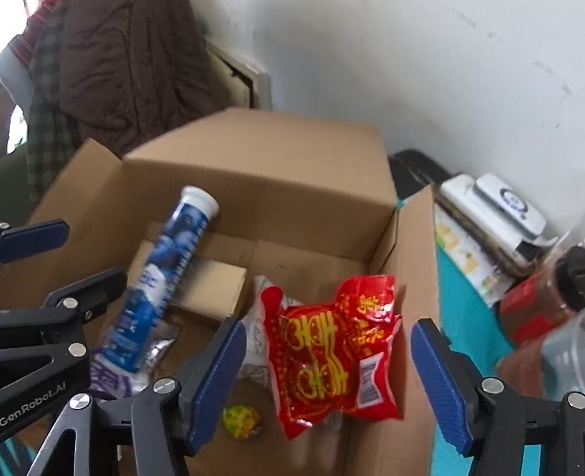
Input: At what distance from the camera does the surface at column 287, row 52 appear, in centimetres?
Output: 56.5 cm
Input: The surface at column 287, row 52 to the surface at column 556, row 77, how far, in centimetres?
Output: 50.9 cm
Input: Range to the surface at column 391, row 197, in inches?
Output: 8.7 in
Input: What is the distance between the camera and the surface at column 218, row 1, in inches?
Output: 27.1 in
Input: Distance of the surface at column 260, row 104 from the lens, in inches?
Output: 29.2 in
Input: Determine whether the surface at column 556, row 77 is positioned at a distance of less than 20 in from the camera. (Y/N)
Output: Y
